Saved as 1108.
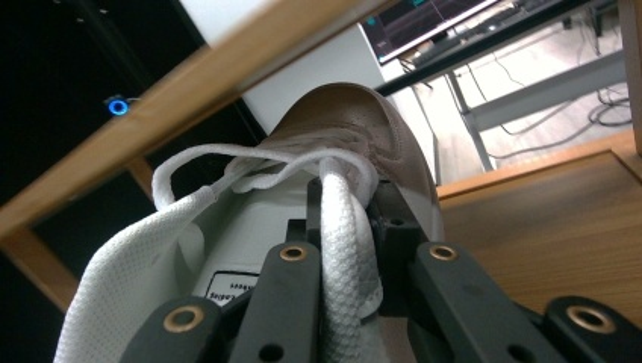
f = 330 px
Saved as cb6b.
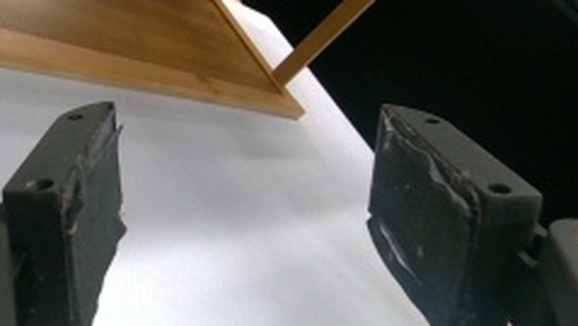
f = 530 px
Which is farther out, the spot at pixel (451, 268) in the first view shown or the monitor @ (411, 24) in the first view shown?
The monitor @ (411, 24) in the first view shown
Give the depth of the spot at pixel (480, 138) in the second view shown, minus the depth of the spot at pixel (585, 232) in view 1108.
103.4 centimetres
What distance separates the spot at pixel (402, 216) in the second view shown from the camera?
Approx. 10.5 centimetres
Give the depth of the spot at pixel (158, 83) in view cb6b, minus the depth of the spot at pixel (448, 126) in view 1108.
-221.7 centimetres
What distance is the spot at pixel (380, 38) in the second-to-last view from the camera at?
Approx. 165.5 centimetres
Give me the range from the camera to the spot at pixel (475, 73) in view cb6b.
Approx. 124.4 centimetres
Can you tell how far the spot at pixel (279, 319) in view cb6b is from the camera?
Approx. 29.7 centimetres
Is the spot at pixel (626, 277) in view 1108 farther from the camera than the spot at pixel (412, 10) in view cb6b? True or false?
False
